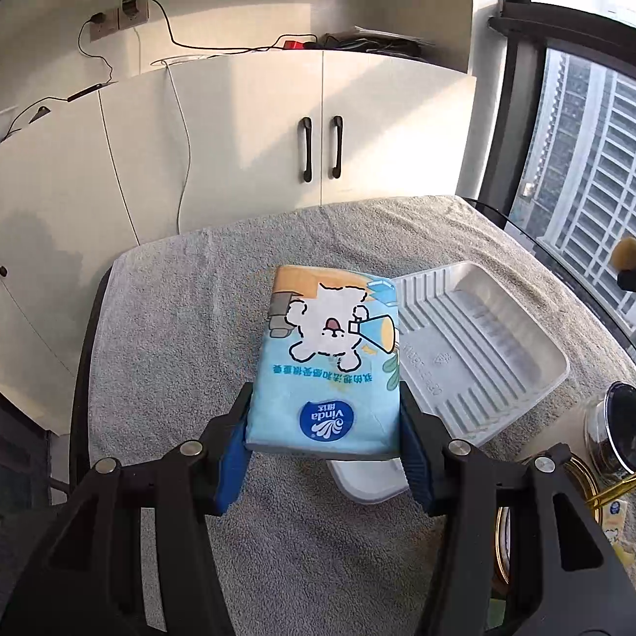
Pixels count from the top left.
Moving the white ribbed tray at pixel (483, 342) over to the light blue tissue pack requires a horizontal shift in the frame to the left.
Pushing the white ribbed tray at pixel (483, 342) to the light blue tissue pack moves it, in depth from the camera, closer
